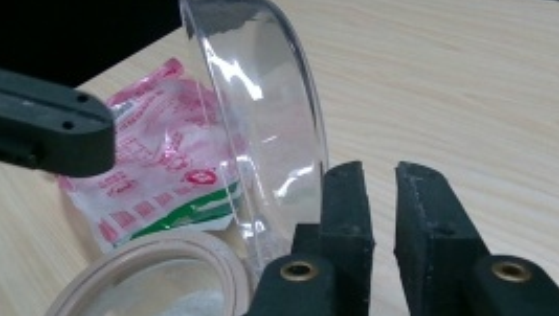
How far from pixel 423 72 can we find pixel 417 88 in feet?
0.08

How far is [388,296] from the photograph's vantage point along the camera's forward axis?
0.24 meters

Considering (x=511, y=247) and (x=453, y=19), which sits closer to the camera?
(x=511, y=247)

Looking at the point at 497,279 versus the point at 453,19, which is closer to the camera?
the point at 497,279

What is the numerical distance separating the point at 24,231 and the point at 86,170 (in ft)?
0.87

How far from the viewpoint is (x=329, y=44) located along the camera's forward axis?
45.7 centimetres

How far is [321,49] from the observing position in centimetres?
45.5

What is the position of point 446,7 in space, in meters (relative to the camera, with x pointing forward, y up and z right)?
(0.452, 0.155, 0.172)

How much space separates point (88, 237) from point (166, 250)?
0.615ft

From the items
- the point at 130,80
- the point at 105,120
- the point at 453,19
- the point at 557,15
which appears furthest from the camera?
the point at 130,80

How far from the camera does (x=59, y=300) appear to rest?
176mm

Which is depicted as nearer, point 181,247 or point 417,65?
point 181,247

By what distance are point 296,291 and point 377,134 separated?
0.28 m

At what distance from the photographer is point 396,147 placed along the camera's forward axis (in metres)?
0.32

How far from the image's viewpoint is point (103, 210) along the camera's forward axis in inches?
12.09

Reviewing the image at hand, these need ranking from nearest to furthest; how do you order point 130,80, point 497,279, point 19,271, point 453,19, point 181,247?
point 497,279 < point 181,247 < point 19,271 < point 453,19 < point 130,80

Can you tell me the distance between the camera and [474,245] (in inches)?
2.82

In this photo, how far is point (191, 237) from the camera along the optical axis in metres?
0.18

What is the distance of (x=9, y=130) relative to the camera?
0.14 meters

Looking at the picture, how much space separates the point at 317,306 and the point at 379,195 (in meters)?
0.24

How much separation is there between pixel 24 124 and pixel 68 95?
0.73 inches

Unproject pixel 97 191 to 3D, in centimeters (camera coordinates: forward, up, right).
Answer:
(32.7, -2.3, -12.2)

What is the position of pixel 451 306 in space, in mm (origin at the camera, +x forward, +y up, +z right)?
(74, -26, 30)
